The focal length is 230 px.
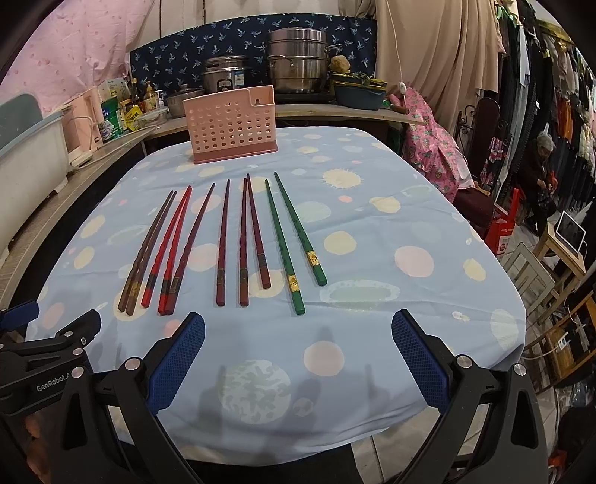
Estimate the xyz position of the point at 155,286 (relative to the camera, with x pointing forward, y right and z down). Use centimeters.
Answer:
(20.7, -15.1, 3.9)

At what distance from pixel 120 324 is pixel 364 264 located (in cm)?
25.6

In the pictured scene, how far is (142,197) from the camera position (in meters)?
0.346

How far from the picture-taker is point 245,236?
25.3cm

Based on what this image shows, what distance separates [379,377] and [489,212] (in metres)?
1.134

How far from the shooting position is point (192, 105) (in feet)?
1.154

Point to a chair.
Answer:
(484, 123)

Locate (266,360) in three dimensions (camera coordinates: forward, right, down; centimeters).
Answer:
(15.6, -2.5, 8.2)

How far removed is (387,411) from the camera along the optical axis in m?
0.125

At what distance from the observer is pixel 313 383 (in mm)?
143

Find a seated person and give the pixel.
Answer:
(540, 164)

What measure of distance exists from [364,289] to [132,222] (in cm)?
34.5

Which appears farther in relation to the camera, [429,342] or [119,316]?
[119,316]

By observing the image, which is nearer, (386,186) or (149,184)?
(386,186)

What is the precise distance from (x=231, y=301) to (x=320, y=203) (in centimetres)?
17.8

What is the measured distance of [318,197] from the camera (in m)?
0.316

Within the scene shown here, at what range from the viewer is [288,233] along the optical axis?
0.261m

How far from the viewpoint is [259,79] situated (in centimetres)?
103.5

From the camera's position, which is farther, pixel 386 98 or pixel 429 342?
pixel 386 98
